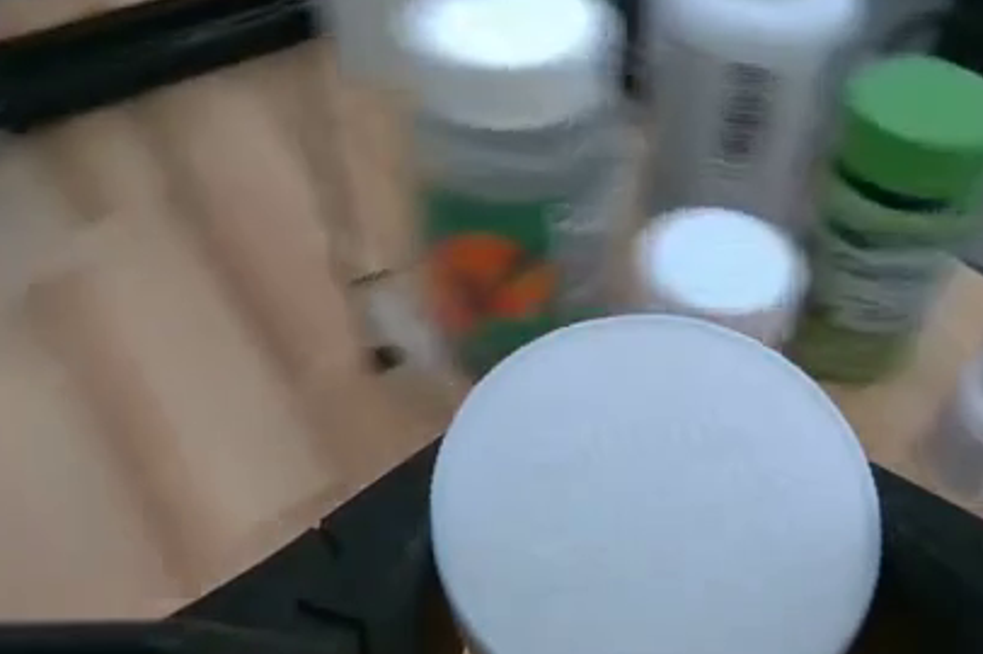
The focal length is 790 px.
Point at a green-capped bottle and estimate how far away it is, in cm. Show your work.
Pixel: (933, 122)
Edges: (822, 187), (947, 251)
Size in pixels = √((947 − 822)² + (251 − 187)²) = 140 px
True size ≈ 4.0 cm
Distance from the camera = focal length × true size / size in pixels = 790 × 4.0 / 140 = 22.6 cm
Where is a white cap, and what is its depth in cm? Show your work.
Pixel: (512, 37)
Edges: (407, 52), (618, 52)
Size in pixels = 618 − 407 = 211 px
True size ≈ 5.4 cm
Distance from the camera = focal length × true size / size in pixels = 790 × 5.4 / 211 = 20.2 cm
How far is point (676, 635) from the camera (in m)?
0.07
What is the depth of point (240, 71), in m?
0.49
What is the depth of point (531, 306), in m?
0.24
